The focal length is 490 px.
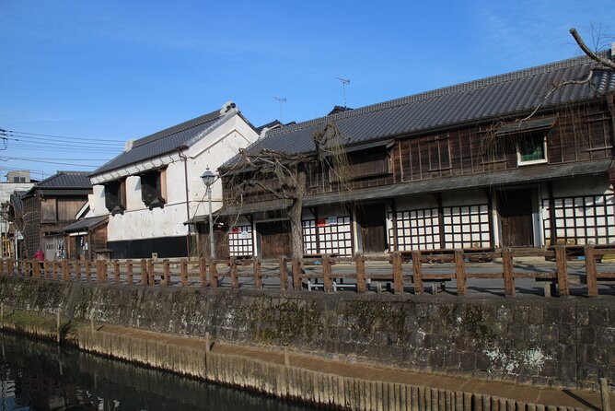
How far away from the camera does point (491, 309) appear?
9.44 m

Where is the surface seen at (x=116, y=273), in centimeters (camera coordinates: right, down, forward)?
(-781, 277, 2022)

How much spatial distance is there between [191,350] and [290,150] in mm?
15799

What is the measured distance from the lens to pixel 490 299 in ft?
31.4

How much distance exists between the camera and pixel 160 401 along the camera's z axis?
41.7 ft

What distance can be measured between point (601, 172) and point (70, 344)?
787 inches

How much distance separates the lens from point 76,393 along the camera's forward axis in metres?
14.3

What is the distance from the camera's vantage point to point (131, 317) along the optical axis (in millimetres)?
17750

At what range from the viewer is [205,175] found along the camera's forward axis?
60.0ft

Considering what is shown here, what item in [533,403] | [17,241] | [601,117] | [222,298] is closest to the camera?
[533,403]

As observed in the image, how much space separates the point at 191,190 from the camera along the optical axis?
30078 millimetres

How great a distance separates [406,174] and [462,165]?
8.71ft

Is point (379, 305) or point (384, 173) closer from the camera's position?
point (379, 305)

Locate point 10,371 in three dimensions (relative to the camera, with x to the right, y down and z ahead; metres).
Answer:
(-10.19, 5.70, 16.97)

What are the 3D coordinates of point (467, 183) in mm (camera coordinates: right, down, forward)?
(6186, -838, 19156)

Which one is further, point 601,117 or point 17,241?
point 17,241

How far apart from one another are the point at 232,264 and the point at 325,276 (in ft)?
11.8

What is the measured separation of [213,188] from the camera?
3059 cm

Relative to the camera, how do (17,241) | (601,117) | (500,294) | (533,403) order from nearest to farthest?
(533,403)
(500,294)
(601,117)
(17,241)

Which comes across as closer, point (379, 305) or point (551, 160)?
point (379, 305)

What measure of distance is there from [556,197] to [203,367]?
13897 millimetres

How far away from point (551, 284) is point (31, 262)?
26.1 metres

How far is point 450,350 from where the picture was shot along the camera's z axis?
31.4 feet
